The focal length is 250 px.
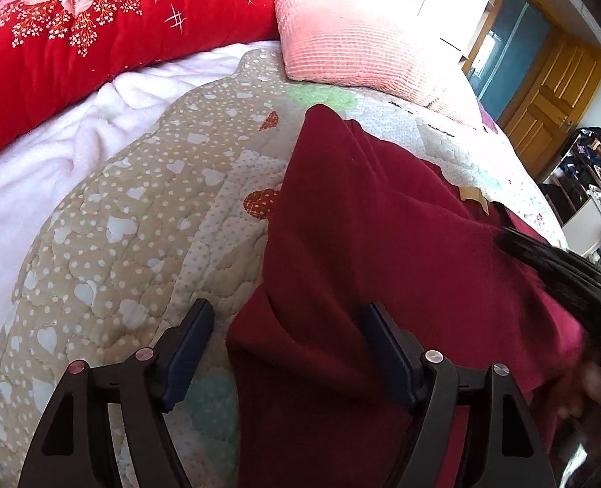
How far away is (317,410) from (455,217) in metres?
0.155

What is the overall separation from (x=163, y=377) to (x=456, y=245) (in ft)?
0.564

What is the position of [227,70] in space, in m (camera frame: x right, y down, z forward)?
(-0.095, -0.234, 0.272)

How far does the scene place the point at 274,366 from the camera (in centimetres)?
9.2

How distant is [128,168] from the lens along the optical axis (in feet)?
0.427

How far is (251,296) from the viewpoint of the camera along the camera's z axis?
4.20 inches

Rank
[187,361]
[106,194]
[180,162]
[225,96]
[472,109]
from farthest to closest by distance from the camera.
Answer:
1. [472,109]
2. [225,96]
3. [180,162]
4. [106,194]
5. [187,361]

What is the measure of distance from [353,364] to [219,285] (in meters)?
0.070

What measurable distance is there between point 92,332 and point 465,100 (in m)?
0.556

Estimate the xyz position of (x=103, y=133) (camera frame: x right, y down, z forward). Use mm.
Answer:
(-161, -93, 148)

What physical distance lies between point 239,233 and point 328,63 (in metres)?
0.248

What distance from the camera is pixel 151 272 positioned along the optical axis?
0.105 m

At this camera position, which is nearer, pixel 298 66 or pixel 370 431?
pixel 370 431

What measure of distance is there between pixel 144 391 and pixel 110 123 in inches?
8.67

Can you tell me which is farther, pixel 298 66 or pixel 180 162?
pixel 298 66

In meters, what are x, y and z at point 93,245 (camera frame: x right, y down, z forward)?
(-0.104, 0.001, 0.097)

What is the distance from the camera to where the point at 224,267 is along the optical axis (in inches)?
4.75

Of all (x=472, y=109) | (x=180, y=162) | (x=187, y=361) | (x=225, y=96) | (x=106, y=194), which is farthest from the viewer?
(x=472, y=109)

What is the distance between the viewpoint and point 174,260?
0.113 metres

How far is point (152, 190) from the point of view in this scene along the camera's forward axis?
0.420ft

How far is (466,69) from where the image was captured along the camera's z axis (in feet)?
5.381

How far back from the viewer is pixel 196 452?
0.227ft
